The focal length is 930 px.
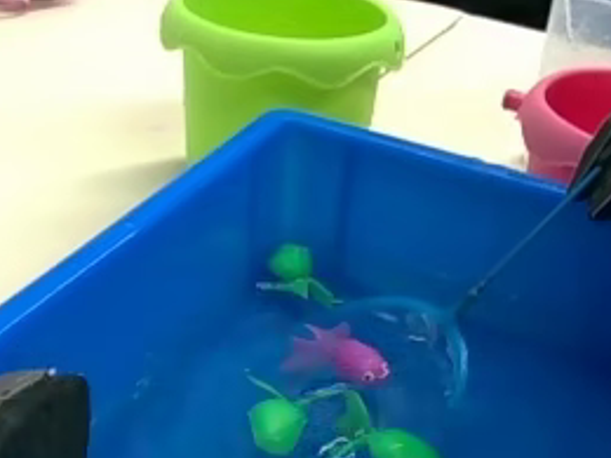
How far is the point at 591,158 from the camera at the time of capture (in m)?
0.339

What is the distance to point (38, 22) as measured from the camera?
0.779 metres

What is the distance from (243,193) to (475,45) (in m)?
0.504

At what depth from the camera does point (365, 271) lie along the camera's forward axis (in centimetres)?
38.7

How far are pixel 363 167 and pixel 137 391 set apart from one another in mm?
130

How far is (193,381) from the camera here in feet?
1.097

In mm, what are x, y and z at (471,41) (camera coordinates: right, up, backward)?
(144, 162, -829)

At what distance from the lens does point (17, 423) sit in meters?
0.078

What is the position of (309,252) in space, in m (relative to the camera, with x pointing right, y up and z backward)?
(0.001, -0.011, -0.396)

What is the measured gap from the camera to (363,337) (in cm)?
36.0

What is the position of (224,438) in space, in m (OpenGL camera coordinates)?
(-0.028, -0.071, -0.310)

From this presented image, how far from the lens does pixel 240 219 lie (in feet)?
1.207

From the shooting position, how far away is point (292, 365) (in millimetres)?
343

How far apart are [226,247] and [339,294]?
58 mm

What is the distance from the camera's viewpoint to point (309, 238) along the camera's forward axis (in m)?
0.396
